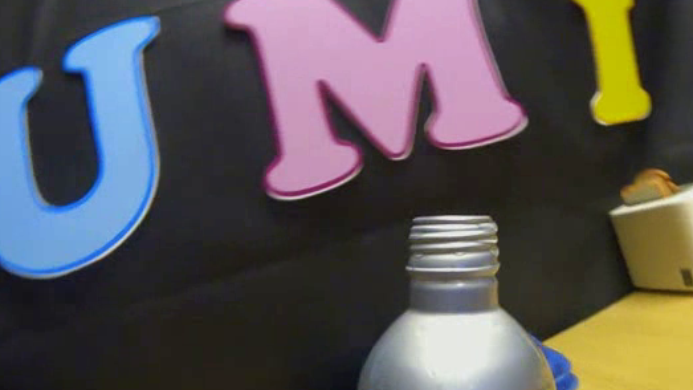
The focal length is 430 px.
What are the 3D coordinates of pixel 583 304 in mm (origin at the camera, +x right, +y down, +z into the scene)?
(354, 187, 547)

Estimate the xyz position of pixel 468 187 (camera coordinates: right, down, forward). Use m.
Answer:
(0.153, -0.012, 0.518)

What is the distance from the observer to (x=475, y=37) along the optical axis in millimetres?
524

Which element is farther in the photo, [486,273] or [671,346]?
[671,346]

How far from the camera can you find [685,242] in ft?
1.474

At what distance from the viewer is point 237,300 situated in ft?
1.533

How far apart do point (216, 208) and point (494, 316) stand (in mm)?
402

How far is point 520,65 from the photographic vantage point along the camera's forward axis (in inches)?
21.33

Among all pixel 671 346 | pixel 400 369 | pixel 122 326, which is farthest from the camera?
pixel 122 326

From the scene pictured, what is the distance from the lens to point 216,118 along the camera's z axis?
0.469 m

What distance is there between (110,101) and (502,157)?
1.667ft

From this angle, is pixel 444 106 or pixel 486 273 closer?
pixel 486 273

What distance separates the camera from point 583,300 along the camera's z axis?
547 millimetres

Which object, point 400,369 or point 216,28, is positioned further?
point 216,28

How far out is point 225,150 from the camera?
46.9 centimetres

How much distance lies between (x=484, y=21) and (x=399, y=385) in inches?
22.62

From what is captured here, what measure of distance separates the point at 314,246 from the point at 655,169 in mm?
584

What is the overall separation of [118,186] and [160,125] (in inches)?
3.56

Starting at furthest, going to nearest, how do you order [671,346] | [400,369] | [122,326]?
[122,326], [671,346], [400,369]

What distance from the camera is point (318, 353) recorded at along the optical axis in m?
0.481

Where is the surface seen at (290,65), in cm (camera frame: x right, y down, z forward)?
(-7.2, -17.3, 48.2)

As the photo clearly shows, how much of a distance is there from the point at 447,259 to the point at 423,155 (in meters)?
0.406

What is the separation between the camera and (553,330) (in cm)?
53.6
